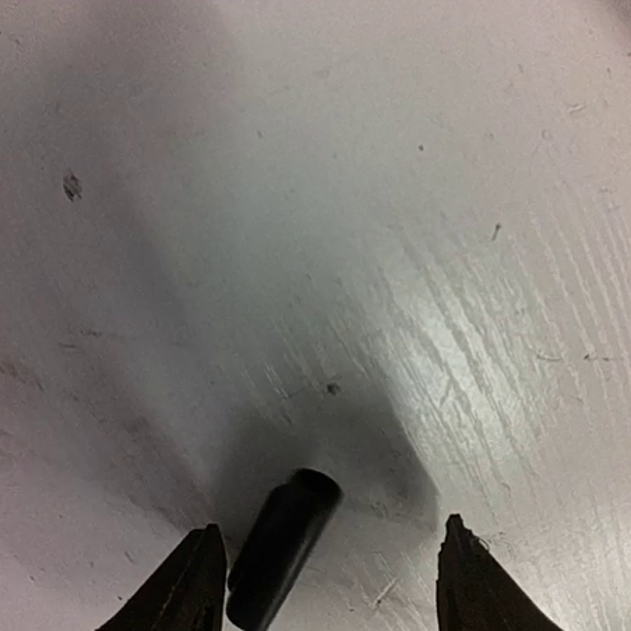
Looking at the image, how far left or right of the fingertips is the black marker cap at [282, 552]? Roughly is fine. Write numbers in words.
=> left one centimetre
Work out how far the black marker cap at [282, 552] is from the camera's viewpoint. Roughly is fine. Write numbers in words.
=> nine centimetres
